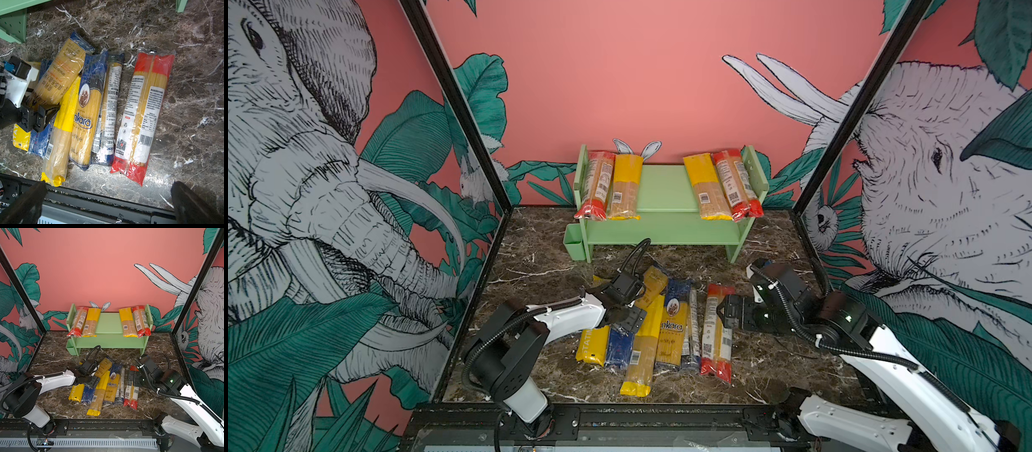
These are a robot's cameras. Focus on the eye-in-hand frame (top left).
I'd like the distance from the camera to the red-ended packet at (143, 116). In centimeters, please. Number only.
Answer:
28.4
Is the red-ended packet at (143, 116) within 3.9 centimeters of the gripper's line of approach?
Answer:
no
